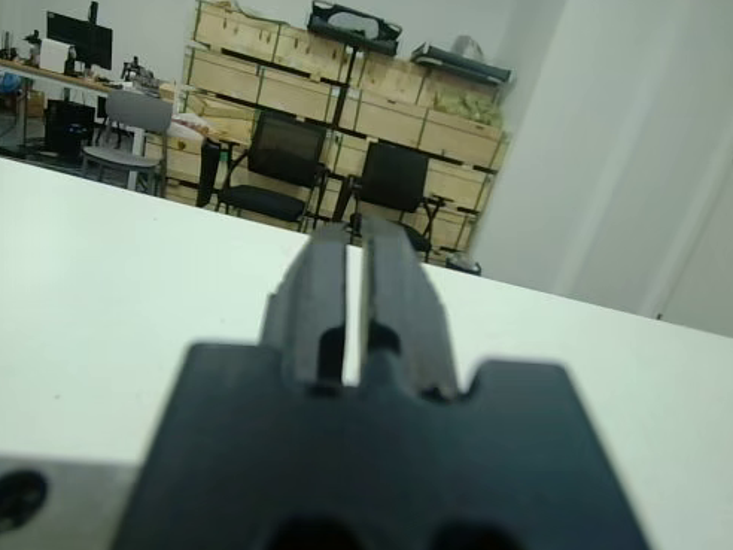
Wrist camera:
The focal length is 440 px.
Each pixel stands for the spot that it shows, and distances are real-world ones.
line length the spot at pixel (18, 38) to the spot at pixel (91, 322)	169.0 in.
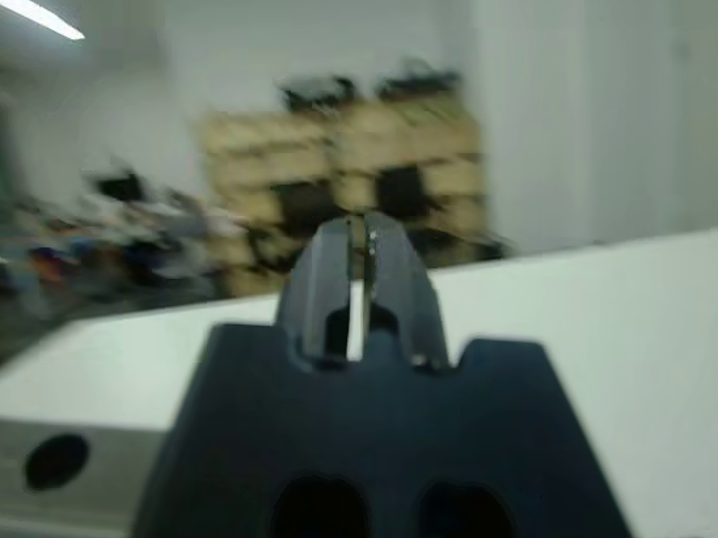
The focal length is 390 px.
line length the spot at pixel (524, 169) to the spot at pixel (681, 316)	88.0 in.
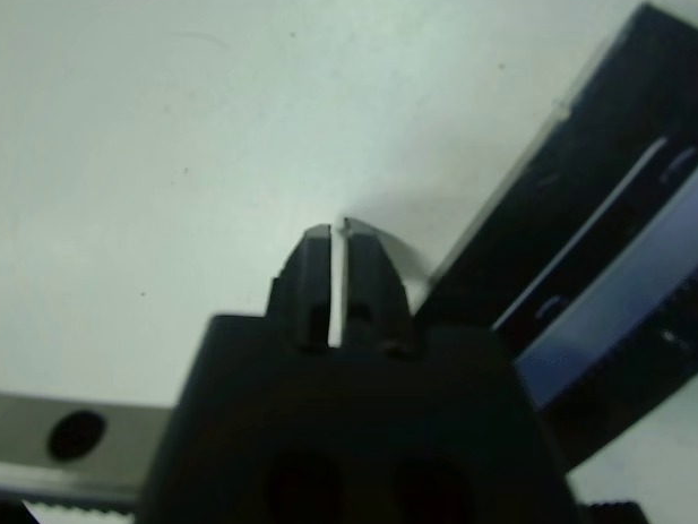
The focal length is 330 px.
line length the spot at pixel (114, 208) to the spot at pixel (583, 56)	7.8 in.
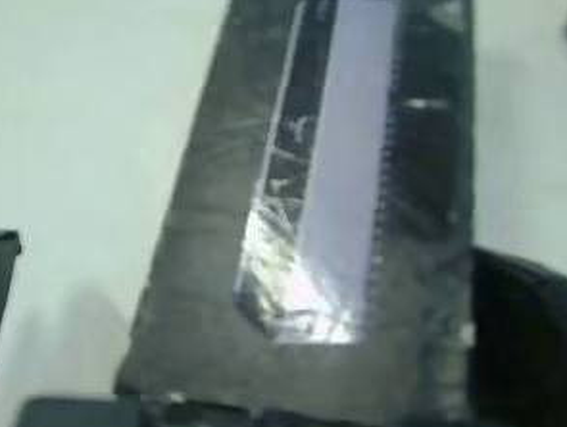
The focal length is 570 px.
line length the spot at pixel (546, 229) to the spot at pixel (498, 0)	2.9 in.
